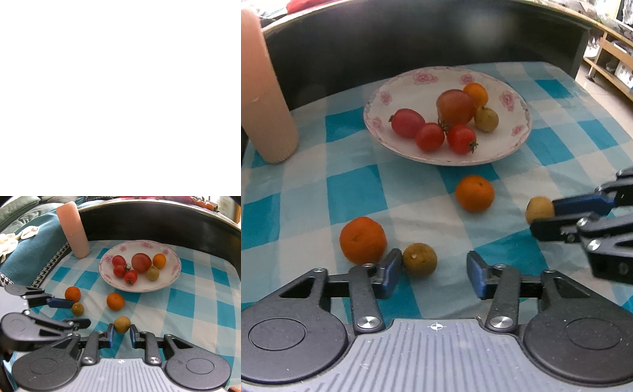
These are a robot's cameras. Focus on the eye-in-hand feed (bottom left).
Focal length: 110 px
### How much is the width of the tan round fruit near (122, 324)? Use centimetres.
2.2 cm

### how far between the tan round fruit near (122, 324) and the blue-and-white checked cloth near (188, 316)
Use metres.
0.123 m

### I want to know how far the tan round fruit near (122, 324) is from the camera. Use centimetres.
13.2 cm

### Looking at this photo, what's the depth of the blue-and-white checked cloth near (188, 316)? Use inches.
6.7 in

